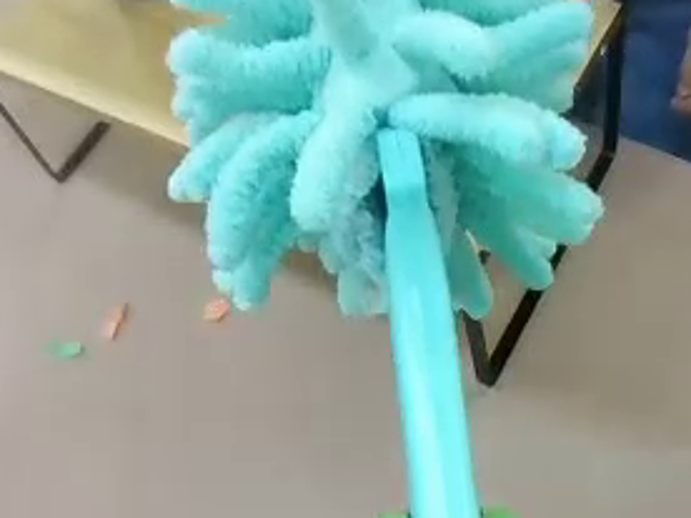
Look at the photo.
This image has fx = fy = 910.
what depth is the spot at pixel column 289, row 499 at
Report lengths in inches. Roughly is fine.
Around 22in.
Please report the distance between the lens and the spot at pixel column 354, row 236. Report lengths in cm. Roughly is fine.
Around 17cm.
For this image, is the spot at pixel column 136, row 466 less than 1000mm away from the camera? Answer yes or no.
Yes.
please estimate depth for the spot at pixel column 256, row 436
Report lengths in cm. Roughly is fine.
Around 59cm.
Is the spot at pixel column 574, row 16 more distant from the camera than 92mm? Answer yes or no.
Yes.
